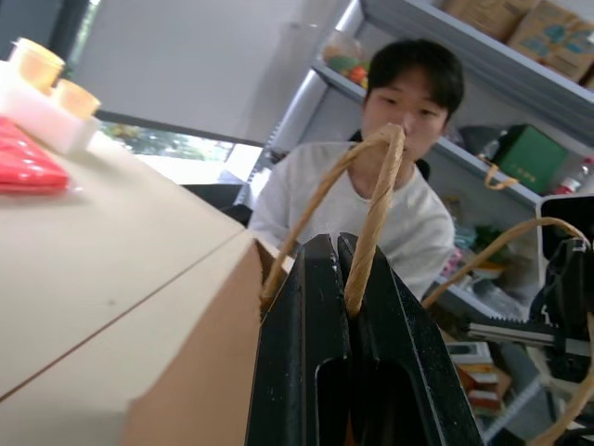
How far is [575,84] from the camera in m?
1.196

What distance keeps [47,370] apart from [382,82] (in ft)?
2.211

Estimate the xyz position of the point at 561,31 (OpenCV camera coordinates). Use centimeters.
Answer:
(90.8, -65.4, 125.0)

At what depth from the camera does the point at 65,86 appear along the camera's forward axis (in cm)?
51.0

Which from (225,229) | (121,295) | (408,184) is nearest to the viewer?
(121,295)

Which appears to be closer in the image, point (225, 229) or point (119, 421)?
point (119, 421)

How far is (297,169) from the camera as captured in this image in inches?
34.55

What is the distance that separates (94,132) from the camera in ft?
1.857

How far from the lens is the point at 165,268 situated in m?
0.431

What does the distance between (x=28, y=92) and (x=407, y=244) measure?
28.68 inches

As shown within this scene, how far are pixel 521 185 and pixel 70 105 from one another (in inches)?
53.67

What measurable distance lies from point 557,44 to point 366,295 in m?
1.611

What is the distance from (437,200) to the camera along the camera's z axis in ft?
2.745

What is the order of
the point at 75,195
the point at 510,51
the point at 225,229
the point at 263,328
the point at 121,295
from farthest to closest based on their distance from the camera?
the point at 510,51 > the point at 225,229 > the point at 75,195 > the point at 121,295 > the point at 263,328

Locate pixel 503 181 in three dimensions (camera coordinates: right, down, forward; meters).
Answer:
(0.735, -0.142, 1.303)

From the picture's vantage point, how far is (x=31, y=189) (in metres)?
0.398

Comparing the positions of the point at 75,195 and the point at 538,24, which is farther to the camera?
the point at 538,24

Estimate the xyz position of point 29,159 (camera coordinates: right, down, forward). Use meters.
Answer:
(-0.312, -0.072, 0.419)

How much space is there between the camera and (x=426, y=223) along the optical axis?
0.810 metres

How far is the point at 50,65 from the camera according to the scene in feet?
1.665
